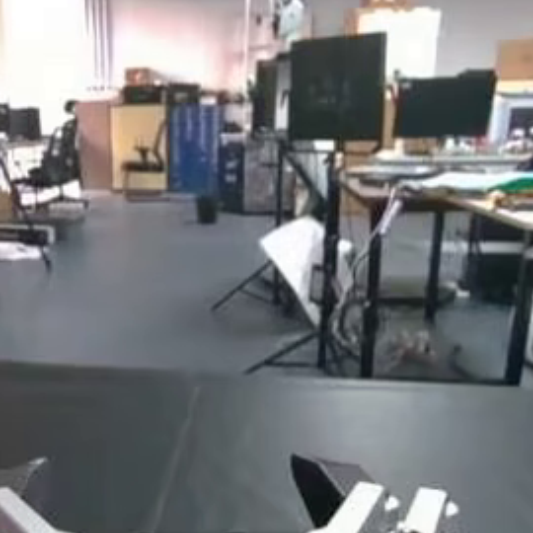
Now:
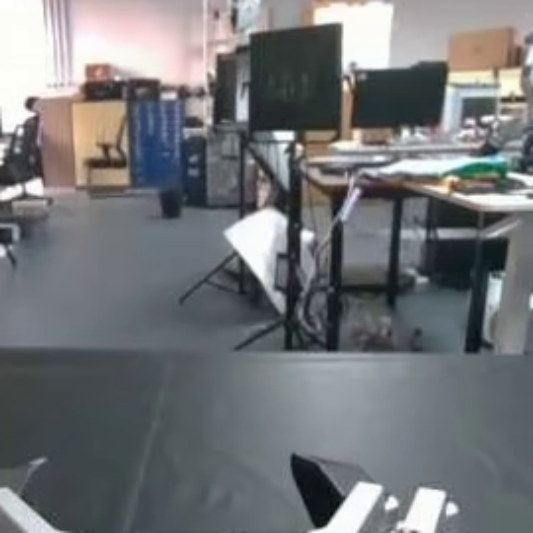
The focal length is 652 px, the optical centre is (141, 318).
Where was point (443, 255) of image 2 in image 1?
[485, 269]
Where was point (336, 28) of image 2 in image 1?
[380, 37]
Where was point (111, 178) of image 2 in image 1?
[148, 182]
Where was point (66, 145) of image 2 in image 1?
[104, 148]
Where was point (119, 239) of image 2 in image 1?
[154, 244]
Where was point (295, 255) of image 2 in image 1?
[331, 267]
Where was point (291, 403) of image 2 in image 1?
[320, 435]
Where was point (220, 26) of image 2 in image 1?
[261, 32]
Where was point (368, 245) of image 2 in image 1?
[407, 257]
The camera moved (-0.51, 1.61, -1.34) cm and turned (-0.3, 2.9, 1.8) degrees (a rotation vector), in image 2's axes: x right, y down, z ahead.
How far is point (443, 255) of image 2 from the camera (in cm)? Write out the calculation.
Match in image 1: (485, 269)
Lens distortion: small
Without the rotation = (485, 269) rotated by (0.3, -2.9, -1.8) degrees = (442, 257)
Shift in y = 257 - 255 = 2 px, too small to triangulate
Estimated depth ≈ 365.9 cm
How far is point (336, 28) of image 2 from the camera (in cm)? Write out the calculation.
Match in image 1: (380, 37)
Lens distortion: small
Without the rotation = (380, 37) rotated by (0.3, -2.9, -1.8) degrees = (335, 31)
Shift in y = 31 - 28 = 3 px, too small to triangulate
Estimated depth ≈ 199.1 cm
